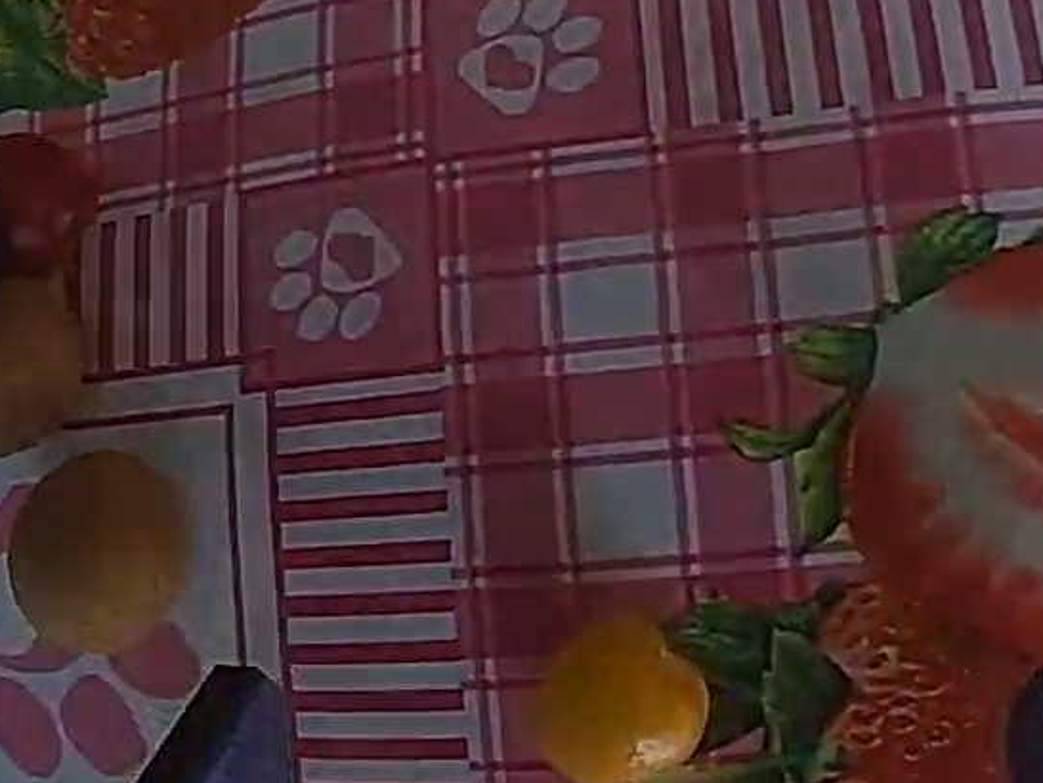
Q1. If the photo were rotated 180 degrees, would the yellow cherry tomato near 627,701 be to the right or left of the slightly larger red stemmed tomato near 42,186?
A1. Left.

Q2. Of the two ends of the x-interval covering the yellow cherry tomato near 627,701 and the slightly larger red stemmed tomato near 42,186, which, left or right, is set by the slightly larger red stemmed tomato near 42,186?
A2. Left.

